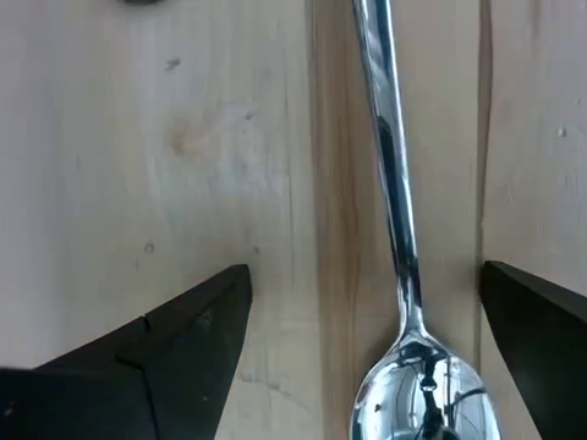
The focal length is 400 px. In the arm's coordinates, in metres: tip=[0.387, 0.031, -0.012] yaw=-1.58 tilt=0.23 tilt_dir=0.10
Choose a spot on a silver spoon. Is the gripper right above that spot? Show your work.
Silver spoon: at (404, 293)
Going straight down, the gripper lands at: (376, 285)
Error right in the image ≈ 0.006 m
Error up in the image ≈ 0.000 m
Image right, in the arm's axes = (cos(yaw), sin(yaw)) = (cos(-1.58), sin(-1.58)) = (-0.009, -1.000)
Image up, in the arm's axes = (-sin(yaw), cos(yaw)) = (1.000, -0.009)
Move = error right × image right + error up × image up = 0.006 × (-0.009, -1.000) + 0.000 × (1.000, -0.009) = (0.000, -0.006) m
Goal = tip + move = (0.387, 0.031) + (0.000, -0.006) = (0.387, 0.025) m
Length of the move = √(0.000² + (-0.006)²) = 0.006 m
Lined up (within 0.02 m)? 0.006 < 0.02, so yes
